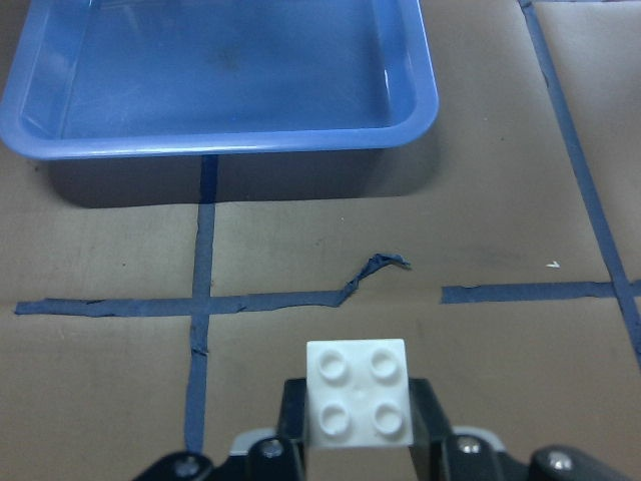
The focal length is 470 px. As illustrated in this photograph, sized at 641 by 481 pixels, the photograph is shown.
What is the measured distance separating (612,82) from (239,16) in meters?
0.278

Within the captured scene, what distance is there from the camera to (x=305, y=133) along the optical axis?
0.269 m

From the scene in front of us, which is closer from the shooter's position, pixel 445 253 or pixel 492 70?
pixel 445 253

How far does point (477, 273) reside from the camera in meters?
0.270

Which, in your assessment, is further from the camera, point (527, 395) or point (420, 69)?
point (420, 69)

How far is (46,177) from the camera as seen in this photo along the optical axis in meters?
0.292

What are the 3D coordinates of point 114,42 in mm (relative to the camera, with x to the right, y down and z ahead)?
(-153, -145, 341)

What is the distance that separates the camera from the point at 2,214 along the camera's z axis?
0.921ft

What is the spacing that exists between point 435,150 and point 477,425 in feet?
0.549

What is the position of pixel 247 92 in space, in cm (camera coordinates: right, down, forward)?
(-5.2, -10.2, 32.3)

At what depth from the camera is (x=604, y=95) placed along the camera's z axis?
32.7cm

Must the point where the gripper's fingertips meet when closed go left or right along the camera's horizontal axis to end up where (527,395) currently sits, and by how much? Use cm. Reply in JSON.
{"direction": "right", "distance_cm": 9.5}

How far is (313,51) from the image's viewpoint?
1.116 ft

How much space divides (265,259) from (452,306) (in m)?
0.109

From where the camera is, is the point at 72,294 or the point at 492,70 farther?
the point at 492,70

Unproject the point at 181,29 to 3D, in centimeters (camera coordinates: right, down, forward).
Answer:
(-10.5, -15.8, 34.7)

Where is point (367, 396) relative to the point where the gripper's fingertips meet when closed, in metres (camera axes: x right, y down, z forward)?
(0.002, -0.009, -0.014)

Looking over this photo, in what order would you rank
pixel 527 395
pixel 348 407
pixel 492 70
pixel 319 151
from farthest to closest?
1. pixel 492 70
2. pixel 319 151
3. pixel 527 395
4. pixel 348 407

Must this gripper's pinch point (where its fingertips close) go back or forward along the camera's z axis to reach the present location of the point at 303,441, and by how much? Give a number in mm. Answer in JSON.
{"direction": "back", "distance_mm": 37}

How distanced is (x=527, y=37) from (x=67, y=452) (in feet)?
1.309

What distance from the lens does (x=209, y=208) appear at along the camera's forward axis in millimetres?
284

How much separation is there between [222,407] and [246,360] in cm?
2.6

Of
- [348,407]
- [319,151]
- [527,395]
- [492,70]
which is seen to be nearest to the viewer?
[348,407]

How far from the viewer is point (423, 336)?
0.834 ft

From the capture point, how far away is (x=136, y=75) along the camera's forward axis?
328mm

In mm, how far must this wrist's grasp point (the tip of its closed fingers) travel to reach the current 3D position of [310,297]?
107

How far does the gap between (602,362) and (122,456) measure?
0.252 metres
